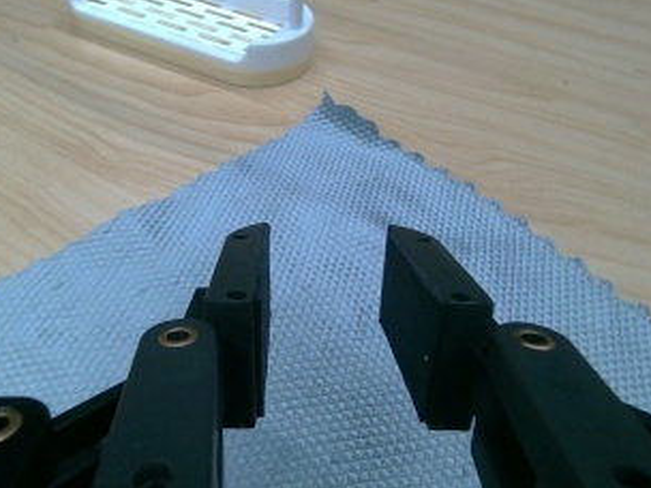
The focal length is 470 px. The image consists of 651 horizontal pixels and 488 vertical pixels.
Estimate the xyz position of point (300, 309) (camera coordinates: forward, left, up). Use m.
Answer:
(0.168, 0.009, -0.024)

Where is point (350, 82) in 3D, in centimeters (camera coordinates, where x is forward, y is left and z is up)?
(27.0, -1.4, 9.3)

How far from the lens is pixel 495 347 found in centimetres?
6.9

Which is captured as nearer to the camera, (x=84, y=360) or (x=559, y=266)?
(x=84, y=360)

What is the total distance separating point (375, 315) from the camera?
17.0cm

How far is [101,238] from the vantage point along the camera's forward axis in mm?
180

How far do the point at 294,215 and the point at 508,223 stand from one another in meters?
0.09

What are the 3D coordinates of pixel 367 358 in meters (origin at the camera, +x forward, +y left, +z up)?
(0.159, -0.014, -0.039)

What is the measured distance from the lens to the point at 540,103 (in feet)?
0.90

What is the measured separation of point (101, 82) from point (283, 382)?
7.99 inches

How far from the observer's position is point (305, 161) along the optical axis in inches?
8.71

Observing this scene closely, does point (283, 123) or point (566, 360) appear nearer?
point (566, 360)

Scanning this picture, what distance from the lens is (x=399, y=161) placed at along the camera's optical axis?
227mm

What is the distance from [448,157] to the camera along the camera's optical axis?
0.768 ft

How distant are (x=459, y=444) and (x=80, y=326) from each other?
5.07 inches

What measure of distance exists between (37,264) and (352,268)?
12.1cm

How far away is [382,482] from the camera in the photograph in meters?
0.13

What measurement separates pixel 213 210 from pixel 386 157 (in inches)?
3.47

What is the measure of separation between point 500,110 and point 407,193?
3.69 inches

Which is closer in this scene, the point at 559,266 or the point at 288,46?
the point at 559,266

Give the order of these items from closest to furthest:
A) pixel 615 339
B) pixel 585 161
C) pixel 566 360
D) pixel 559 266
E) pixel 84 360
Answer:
pixel 566 360 → pixel 84 360 → pixel 615 339 → pixel 559 266 → pixel 585 161

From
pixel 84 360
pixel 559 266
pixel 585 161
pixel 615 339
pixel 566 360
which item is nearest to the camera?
pixel 566 360

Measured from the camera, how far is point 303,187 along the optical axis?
210mm
